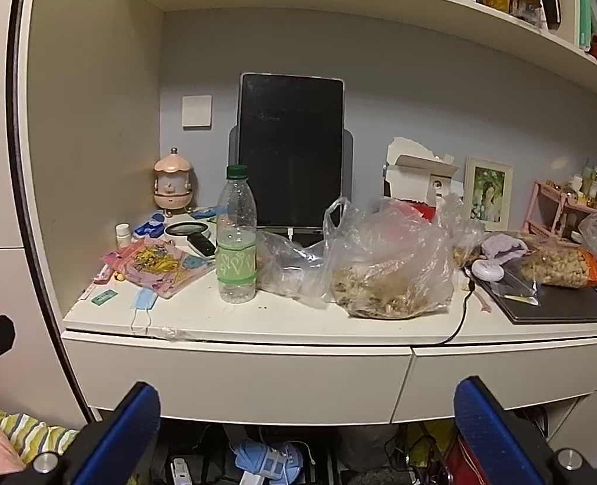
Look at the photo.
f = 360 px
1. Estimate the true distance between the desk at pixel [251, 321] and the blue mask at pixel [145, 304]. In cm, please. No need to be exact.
Close to 19cm.
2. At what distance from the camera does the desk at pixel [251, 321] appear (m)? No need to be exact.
Roughly 0.55m.
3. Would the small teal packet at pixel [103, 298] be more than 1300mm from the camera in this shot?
no
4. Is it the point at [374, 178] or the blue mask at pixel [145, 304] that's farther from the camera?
The point at [374, 178] sits farther back.
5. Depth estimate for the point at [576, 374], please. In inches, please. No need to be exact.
Estimated at 23in.
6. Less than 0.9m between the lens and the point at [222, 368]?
yes
